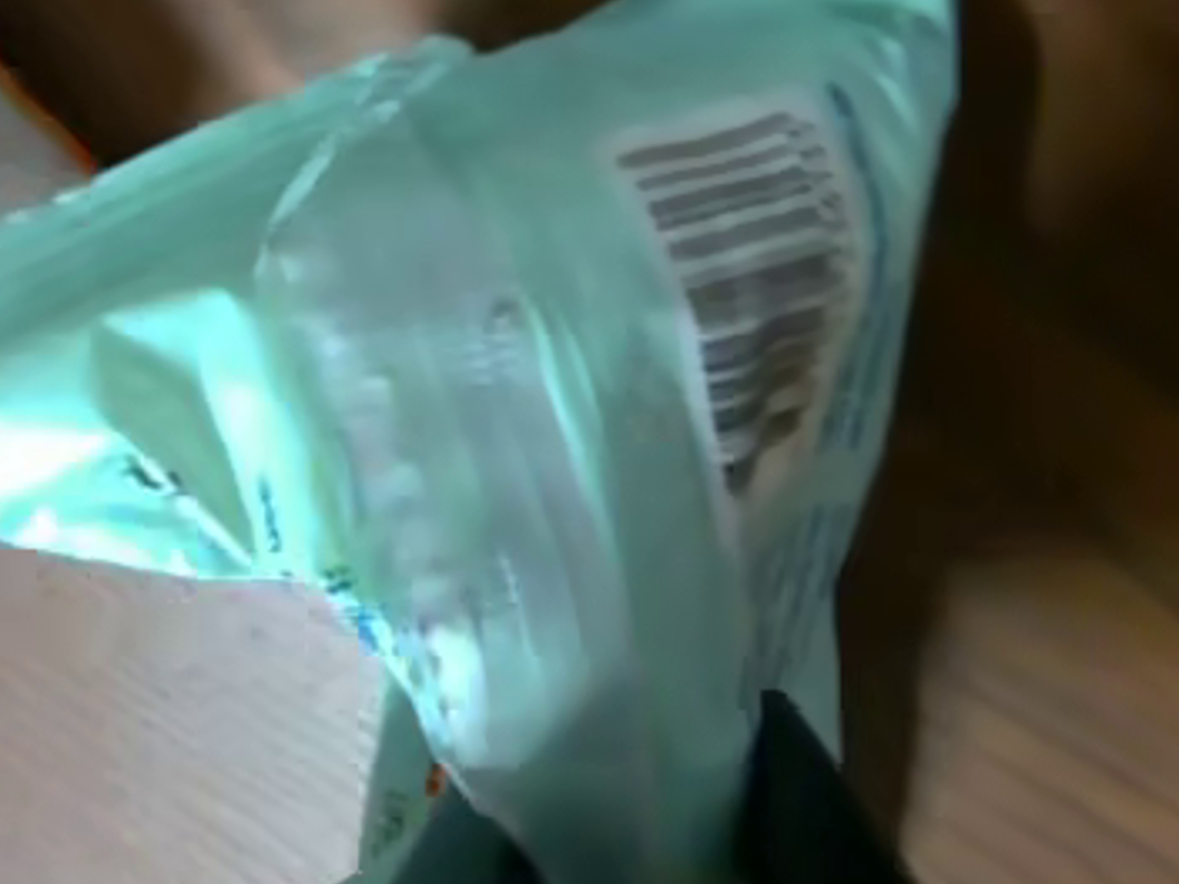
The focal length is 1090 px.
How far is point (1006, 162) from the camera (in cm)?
8.8
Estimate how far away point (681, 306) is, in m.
0.067
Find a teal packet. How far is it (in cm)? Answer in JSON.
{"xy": [437, 349], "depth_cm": 6.4}
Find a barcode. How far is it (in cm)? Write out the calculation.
Position in the image: (741, 179)
Edges: (716, 126), (813, 411)
Apparent span = √((813 − 716)² + (411 − 126)²) = 301 px
Physical span ≈ 2.0 cm
Distance = focal length × physical span / apparent span = 1090 × 2.0 / 301 = 7.2 cm
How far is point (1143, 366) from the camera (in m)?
0.092
